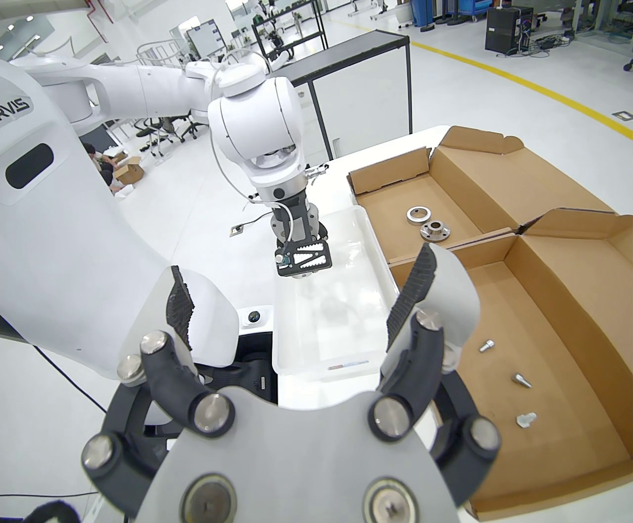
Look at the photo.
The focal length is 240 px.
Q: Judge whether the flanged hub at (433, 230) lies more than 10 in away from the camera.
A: yes
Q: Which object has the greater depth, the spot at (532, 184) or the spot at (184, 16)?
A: the spot at (184, 16)
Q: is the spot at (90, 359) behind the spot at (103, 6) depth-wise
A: no
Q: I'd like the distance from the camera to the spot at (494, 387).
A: 11.8 in
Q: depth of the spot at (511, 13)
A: 91.0 in
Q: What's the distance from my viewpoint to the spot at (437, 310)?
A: 2.9 in
